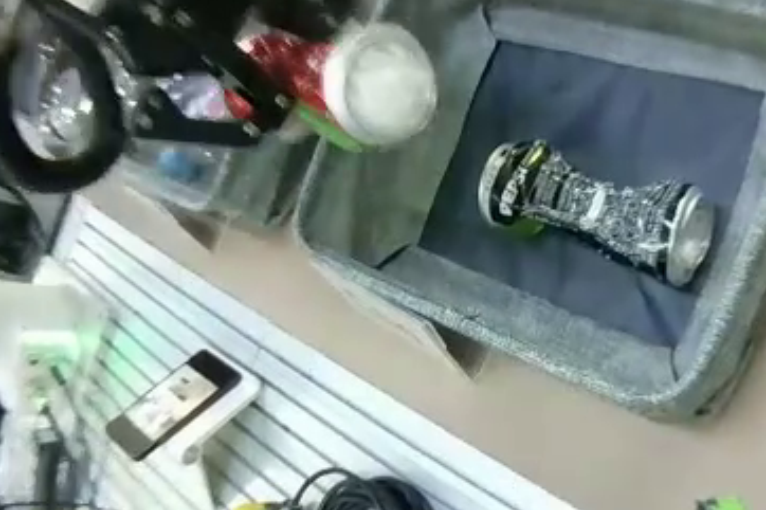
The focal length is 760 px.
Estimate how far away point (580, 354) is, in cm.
44.6
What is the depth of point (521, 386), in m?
0.478
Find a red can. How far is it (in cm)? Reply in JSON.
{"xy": [356, 77], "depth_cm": 29.9}
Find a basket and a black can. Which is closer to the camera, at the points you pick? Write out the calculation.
Basket: at (748, 326), depth: about 36.9 cm
Black can: at (595, 210), depth: about 42.1 cm
Depths: 36.9 < 42.1
Closer: basket
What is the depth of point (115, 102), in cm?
29.6
